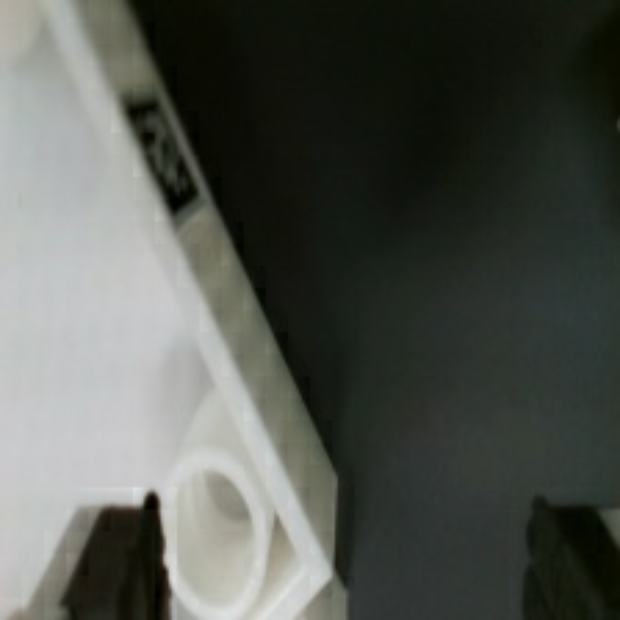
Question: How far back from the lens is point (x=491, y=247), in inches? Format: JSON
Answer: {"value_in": 6}

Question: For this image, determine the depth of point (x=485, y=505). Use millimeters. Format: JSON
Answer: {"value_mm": 156}

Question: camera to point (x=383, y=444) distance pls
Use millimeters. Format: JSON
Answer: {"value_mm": 155}

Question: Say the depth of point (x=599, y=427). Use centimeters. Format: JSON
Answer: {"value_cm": 15}

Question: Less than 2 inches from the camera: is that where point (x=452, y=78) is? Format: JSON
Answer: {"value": false}

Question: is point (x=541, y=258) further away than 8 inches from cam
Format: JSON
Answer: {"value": false}

